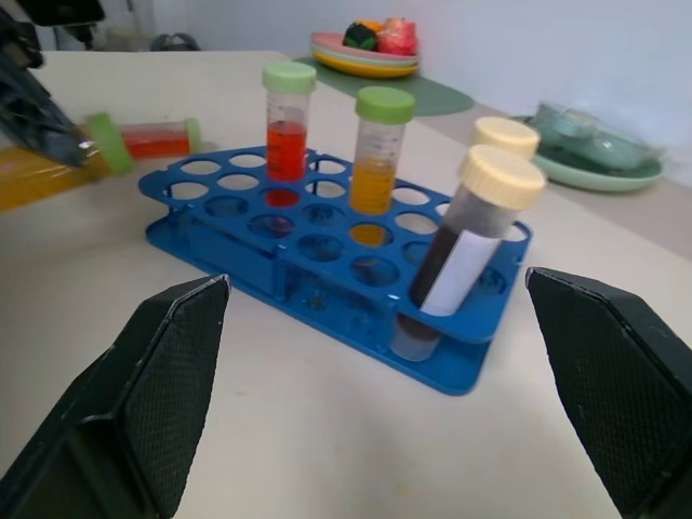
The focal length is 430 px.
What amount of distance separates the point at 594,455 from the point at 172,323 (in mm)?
77

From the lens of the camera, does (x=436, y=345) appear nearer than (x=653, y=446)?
No

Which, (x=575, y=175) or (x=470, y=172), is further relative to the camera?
(x=575, y=175)

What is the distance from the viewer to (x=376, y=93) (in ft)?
0.924

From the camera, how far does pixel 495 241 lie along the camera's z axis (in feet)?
0.612

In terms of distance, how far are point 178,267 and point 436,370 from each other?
17.6 centimetres

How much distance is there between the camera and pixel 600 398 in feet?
0.242

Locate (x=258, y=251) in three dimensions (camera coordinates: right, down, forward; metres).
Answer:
(-0.048, -0.005, 0.253)

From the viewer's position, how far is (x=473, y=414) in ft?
0.715

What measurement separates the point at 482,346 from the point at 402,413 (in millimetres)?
72

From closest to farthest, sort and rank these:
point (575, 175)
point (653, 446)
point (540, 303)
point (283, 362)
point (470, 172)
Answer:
point (653, 446) → point (540, 303) → point (470, 172) → point (283, 362) → point (575, 175)

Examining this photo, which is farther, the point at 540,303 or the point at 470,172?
the point at 470,172

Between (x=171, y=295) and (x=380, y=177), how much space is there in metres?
0.212

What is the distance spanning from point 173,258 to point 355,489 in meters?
0.190

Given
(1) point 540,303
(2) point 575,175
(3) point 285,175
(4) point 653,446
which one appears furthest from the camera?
(2) point 575,175

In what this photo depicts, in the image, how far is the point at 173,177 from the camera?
0.970 ft

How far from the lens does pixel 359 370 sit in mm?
234

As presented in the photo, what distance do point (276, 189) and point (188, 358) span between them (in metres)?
0.235

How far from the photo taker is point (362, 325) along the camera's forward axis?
0.840 ft

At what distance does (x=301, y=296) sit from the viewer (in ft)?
0.880

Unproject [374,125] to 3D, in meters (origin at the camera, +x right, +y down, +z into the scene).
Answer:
(0.022, -0.084, 0.268)

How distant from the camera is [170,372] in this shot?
0.070m

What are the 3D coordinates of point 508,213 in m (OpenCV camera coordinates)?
(0.070, -0.019, 0.176)
